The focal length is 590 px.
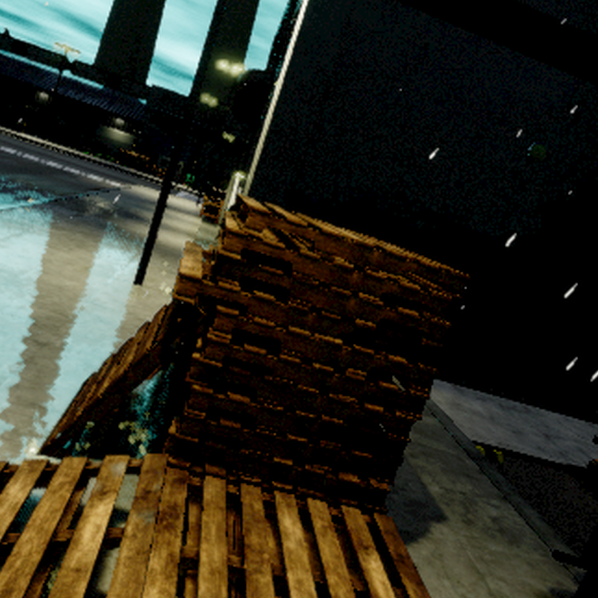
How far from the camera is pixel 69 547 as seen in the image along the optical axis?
3.61 m

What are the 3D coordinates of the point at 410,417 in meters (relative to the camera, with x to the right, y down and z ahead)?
(0.96, 1.00, 5.07)

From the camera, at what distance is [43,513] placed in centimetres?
394

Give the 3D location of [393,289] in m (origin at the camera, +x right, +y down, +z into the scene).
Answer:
(0.78, -0.08, 4.85)

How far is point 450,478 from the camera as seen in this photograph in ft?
25.8

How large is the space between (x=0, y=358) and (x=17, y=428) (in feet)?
5.64

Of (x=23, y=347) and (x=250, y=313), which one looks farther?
(x=23, y=347)

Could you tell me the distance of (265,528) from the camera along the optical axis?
4.39m

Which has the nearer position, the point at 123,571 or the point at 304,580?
the point at 123,571

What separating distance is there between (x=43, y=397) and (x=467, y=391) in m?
9.86

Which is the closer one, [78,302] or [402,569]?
[402,569]

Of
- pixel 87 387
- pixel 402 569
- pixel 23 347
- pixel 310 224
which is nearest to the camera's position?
pixel 402 569

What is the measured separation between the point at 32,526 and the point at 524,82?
13.1 metres

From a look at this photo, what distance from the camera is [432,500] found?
703 cm

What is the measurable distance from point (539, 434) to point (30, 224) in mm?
13289

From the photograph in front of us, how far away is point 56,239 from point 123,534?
12.4 metres

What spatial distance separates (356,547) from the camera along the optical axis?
14.9 feet

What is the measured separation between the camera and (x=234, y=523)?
15.4ft

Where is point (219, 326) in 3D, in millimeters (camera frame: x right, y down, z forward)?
(-622, 212, 4732)

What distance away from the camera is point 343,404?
5000mm

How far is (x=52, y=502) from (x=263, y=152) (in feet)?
31.2

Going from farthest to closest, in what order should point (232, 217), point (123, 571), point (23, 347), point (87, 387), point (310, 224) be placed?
point (23, 347), point (87, 387), point (232, 217), point (310, 224), point (123, 571)

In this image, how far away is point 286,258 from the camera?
4.68m
